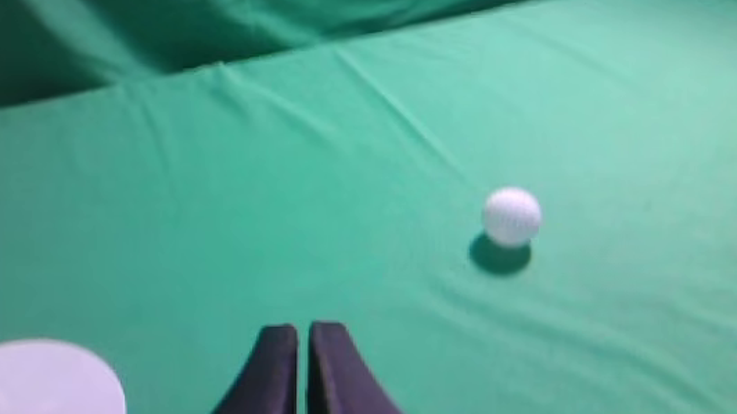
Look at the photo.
If this photo were printed as a transparency, would the white dimpled ball located at 513,216 appear on the left or right when viewed face-up?
right
Which way should the white dimpled ball located at 513,216 be pushed to move it toward the nearest side edge of the photo, right or left?
right
